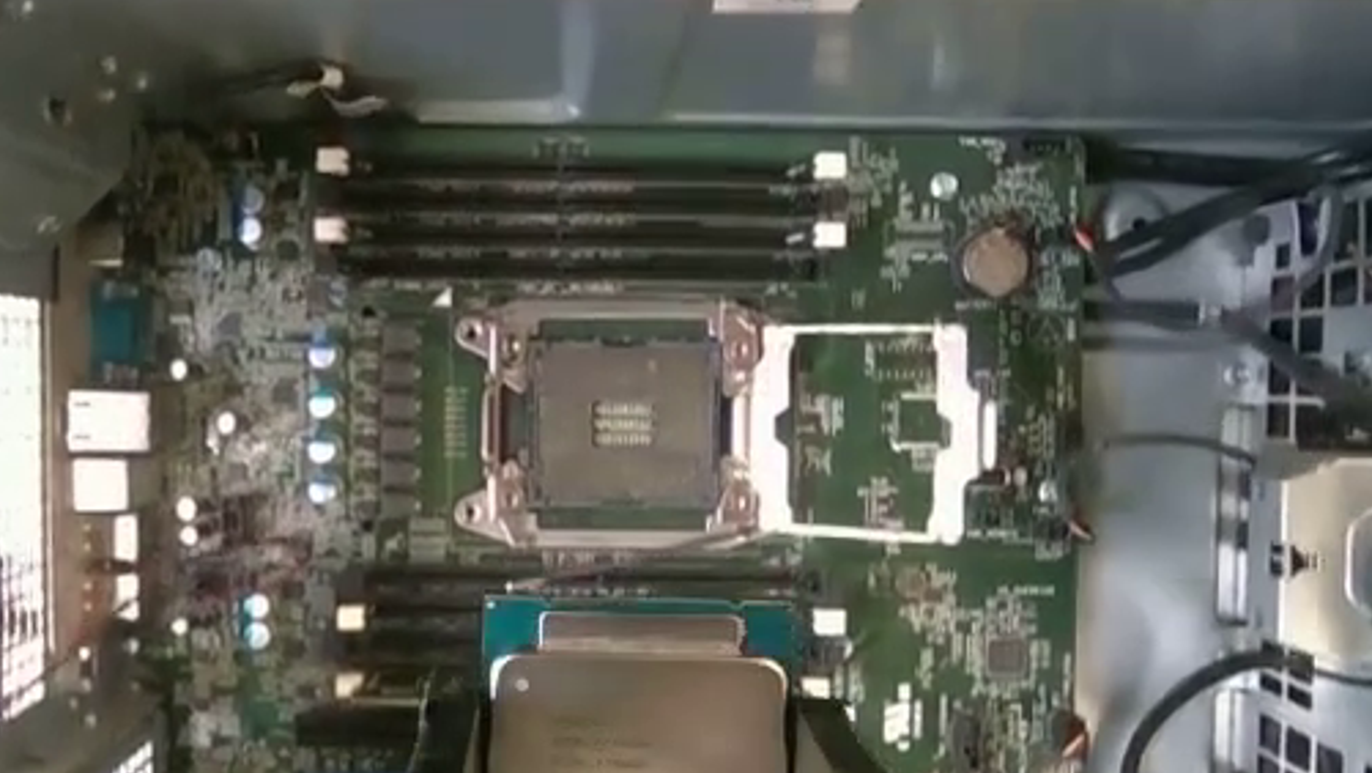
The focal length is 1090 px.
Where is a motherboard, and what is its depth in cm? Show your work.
Location: (475, 363)
Endpoints: (167, 472), (1068, 494)
Span in the image = sqrt((1068 - 167)^2 + (494 - 472)^2) = 901 px
Physical span: about 28.2 cm
Depth = focal length * physical span / span in the image = 1090 * 28.2 / 901 = 34.1 cm
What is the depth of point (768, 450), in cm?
32.8
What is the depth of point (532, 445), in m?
0.334
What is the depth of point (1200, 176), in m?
0.351
